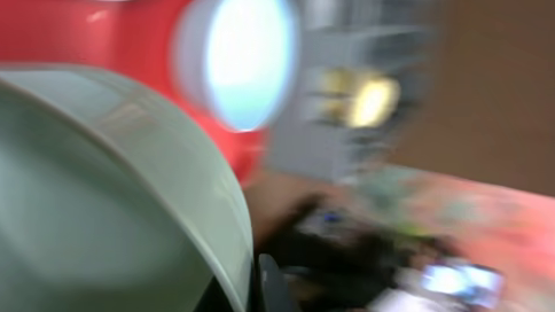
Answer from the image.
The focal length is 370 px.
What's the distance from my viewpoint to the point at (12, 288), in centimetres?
12.3 centimetres, roughly.
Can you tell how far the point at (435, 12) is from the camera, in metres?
Roughly 0.755 metres from the viewpoint.
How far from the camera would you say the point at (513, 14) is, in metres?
That's 0.798 metres.
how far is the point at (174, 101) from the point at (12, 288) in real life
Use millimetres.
It's about 180 millimetres.
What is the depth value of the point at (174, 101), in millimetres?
Depth: 280 millimetres.
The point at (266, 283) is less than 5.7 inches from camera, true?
Yes.
